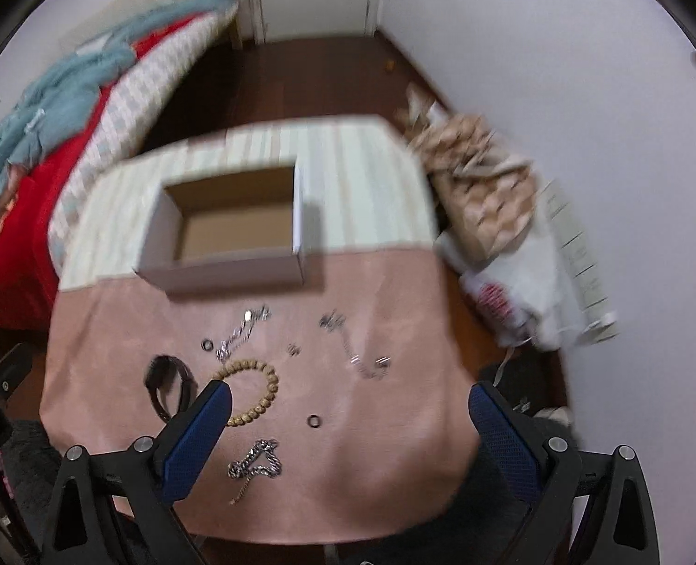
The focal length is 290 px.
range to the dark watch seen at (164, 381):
0.252 meters
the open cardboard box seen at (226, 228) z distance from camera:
0.327 meters
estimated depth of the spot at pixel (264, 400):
0.250 meters
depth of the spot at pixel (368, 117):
1.096 meters
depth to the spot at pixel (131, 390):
0.243 meters
